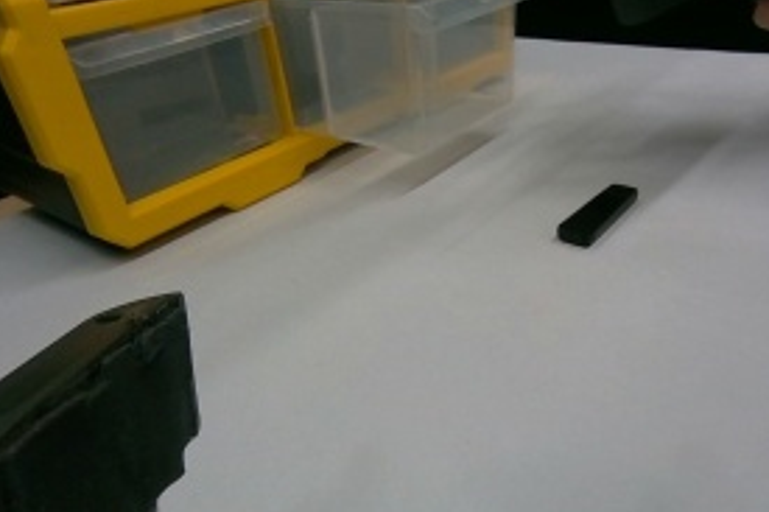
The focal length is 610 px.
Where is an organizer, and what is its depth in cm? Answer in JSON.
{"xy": [191, 85], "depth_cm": 32.7}
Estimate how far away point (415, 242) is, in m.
0.312
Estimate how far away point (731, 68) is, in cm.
52.7
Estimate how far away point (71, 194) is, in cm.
30.6
